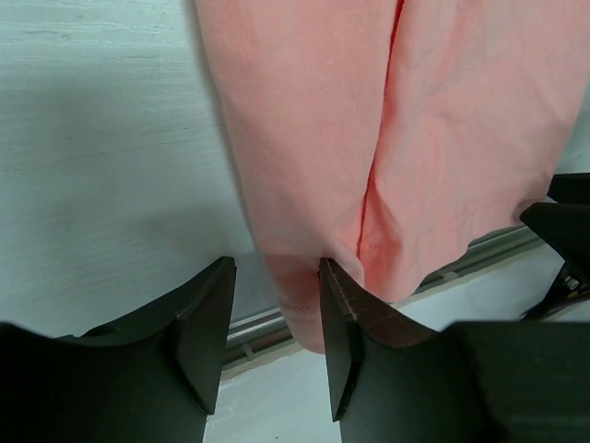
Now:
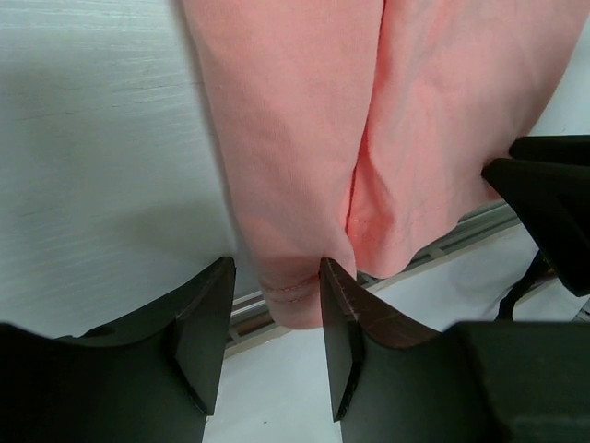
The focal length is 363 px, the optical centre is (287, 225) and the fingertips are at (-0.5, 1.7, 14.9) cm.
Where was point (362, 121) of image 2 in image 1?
[370, 156]
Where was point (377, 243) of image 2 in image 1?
[386, 268]
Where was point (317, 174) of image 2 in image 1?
[327, 205]
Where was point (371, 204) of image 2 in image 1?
[379, 231]
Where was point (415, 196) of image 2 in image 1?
[423, 222]
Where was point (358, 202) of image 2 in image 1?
[368, 229]
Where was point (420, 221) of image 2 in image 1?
[429, 247]
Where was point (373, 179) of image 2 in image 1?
[381, 208]
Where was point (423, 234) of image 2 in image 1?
[433, 259]
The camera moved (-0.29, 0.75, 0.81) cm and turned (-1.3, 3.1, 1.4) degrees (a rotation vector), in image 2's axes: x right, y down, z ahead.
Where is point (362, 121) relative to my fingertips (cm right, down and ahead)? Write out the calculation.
Match in image 1: (370, 156)
Lens distortion: small
With the camera's turn undone = (370, 156) rotated by (1.3, -3.1, -1.4) degrees = (348, 146)
Disparity in y = 146 - 121 = 25 px
Pixels from centre = 146 - 225 = -79 px
Depth = (focal length * move down - pixels from centre * move ahead) / disparity = (363 * 0.75 - (-79) * 0.81) / 25 = (272.25 - (-63.99)) / 25 = 336.24 / 25 = 13.4 cm
Right of the camera = (x - centre x) * depth / focal length = (362 - 287) * 13.4 / 363 = 2.8 cm
Down from the camera = (y - centre y) * depth / focal length = (121 - 225) * 13.4 / 363 = -3.8 cm
Offset = (right, down, depth) - fingertips = (2.8, -3.8, 13.4) - (-0.5, 1.7, 14.9) = (3.3, -5.5, -1.5) cm
Between the fingers? no
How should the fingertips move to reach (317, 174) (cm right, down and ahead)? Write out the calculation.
Match in image 1: (327, 205)
Lens distortion: small
With the camera's turn undone = (327, 205) rotated by (1.3, -3.1, -1.4) degrees = (307, 196)
Disparity in y = 196 - 174 = 22 px
Pixels from centre = 196 - 225 = -29 px
Depth = (focal length * move down - pixels from centre * move ahead) / disparity = (363 * 0.75 - (-29) * 0.81) / 22 = (272.25 - (-23.49)) / 22 = 295.74 / 22 = 13.4 cm
Right of the camera = (x - centre x) * depth / focal length = (317 - 287) * 13.4 / 363 = 1.1 cm
Down from the camera = (y - centre y) * depth / focal length = (174 - 225) * 13.4 / 363 = -1.9 cm
Offset = (right, down, depth) - fingertips = (1.1, -1.9, 13.4) - (-0.5, 1.7, 14.9) = (1.6, -3.6, -1.5) cm
Between the fingers? no
